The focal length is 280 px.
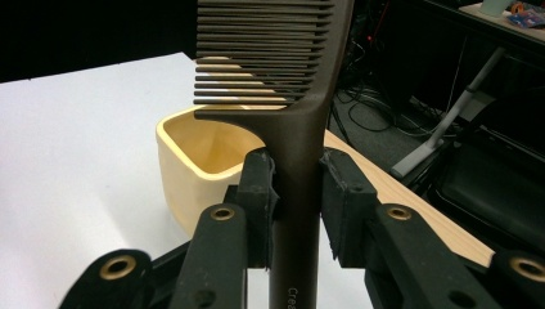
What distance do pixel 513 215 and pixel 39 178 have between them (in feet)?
3.13

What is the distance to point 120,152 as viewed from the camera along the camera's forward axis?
33.7 cm

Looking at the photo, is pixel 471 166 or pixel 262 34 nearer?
pixel 262 34

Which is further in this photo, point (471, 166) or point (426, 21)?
point (426, 21)

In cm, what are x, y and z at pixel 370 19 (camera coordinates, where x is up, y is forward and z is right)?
(82.9, 170.5, 61.2)

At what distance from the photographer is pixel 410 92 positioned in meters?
1.48

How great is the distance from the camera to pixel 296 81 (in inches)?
3.12

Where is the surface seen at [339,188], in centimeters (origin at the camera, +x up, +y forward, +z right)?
(-0.9, 7.6, 1.9)

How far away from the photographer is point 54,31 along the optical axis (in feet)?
1.44

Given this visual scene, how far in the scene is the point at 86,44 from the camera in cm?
47.5

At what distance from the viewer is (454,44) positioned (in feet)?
4.54

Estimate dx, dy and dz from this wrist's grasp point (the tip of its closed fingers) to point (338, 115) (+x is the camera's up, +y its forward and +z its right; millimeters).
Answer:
(244, 1543, 391)

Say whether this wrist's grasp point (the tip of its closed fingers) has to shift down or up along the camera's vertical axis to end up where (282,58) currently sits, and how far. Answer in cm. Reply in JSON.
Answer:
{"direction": "up", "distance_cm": 3.5}

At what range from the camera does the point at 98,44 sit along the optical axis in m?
0.49

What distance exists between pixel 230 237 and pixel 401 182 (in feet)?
4.70

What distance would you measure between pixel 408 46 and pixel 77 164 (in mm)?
1620

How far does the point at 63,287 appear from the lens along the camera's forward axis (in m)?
0.22

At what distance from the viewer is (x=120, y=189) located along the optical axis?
0.981 ft

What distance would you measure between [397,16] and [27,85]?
5.651ft

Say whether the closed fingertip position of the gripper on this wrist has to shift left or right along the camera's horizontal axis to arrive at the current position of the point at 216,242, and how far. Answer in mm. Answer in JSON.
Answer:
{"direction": "left", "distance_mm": 21}

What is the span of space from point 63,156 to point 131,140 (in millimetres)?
74

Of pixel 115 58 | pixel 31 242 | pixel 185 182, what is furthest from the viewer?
pixel 115 58

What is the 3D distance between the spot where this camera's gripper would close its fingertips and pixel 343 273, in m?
0.20

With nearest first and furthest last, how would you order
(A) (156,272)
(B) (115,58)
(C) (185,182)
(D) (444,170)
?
(A) (156,272) → (C) (185,182) → (B) (115,58) → (D) (444,170)

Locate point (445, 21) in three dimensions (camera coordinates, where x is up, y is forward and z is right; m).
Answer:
(0.390, 0.808, 0.509)

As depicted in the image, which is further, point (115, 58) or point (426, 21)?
point (426, 21)

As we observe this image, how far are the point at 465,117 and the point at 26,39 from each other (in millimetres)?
1623
